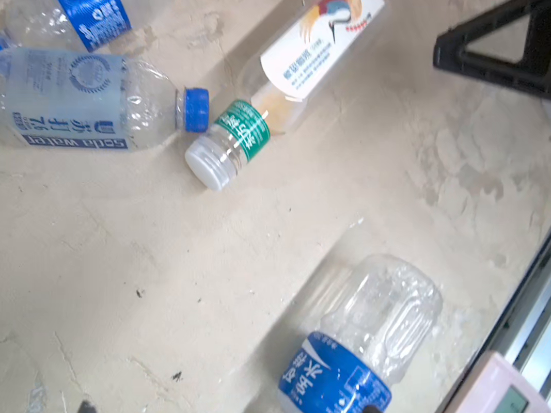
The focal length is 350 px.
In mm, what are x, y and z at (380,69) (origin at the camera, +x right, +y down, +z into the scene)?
(100, -126, 368)

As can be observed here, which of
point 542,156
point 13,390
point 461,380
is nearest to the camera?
point 13,390

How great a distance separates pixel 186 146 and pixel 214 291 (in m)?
0.118

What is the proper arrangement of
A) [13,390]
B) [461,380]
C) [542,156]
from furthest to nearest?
[542,156] → [461,380] → [13,390]

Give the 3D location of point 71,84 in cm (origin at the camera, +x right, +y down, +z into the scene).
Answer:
(-14.2, -7.9, 22.7)

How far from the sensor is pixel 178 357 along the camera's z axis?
252 mm

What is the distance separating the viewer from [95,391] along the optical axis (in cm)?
23.2

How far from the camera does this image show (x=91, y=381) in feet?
0.762

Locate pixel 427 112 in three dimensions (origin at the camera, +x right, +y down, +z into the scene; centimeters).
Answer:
(14.5, -8.5, 36.9)

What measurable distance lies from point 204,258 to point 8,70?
187 mm

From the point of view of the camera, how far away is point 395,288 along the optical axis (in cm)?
24.7

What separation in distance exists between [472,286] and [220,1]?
33.9cm

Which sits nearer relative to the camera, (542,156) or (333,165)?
(333,165)

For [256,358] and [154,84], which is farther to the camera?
[256,358]

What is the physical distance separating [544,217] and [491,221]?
0.057 meters

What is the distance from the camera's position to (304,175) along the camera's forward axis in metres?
0.317

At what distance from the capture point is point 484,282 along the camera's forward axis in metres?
0.336

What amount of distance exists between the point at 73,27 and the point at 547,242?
1.479 ft

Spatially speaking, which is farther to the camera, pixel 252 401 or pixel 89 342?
pixel 252 401

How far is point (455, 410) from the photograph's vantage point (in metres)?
0.288

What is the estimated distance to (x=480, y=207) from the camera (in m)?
0.355

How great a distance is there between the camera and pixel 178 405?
24.4 centimetres

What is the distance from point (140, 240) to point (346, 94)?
23.1cm
